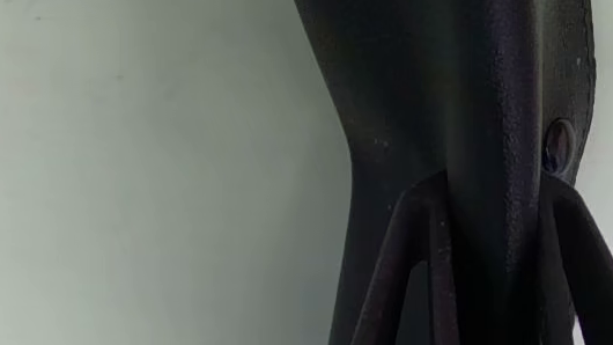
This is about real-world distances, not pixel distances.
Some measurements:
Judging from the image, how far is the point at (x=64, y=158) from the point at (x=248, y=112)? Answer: Around 1.7 inches, point to point.
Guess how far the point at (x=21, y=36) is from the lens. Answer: I'd say 7.0 inches.
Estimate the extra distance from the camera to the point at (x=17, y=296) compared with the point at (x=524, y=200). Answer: Close to 3.7 inches.
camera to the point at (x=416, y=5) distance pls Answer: Depth: 4.3 inches.
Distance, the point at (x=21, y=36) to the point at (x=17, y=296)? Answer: roughly 2.5 inches
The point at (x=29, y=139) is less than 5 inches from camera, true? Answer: no
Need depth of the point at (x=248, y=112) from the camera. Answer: Its depth is about 6.9 inches.
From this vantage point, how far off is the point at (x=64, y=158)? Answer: The depth is 7.2 inches.
